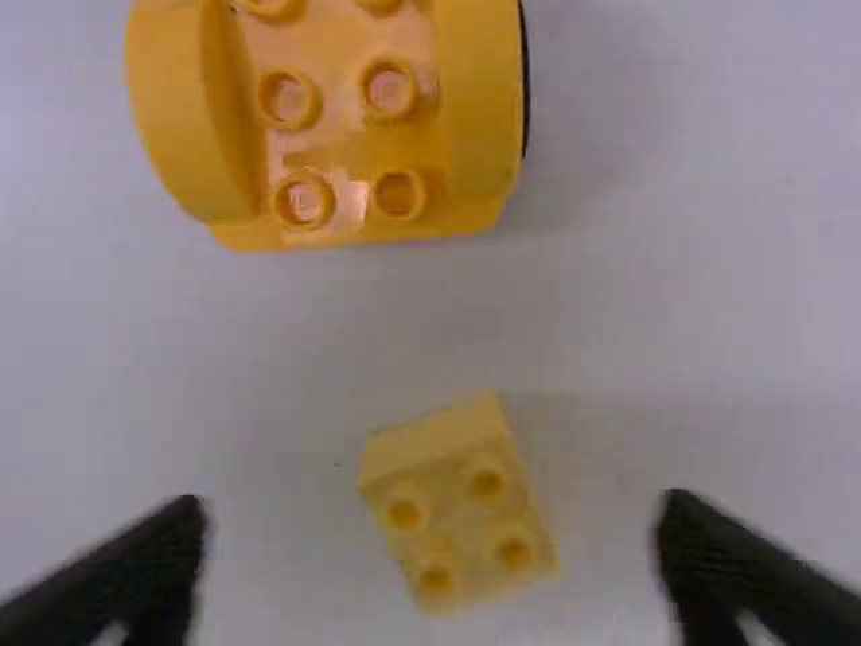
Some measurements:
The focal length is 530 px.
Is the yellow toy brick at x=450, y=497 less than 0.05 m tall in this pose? Yes
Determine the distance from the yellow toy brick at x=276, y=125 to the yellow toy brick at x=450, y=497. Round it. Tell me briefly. Just about 0.07 m.
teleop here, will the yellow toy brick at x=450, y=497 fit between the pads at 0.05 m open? Yes
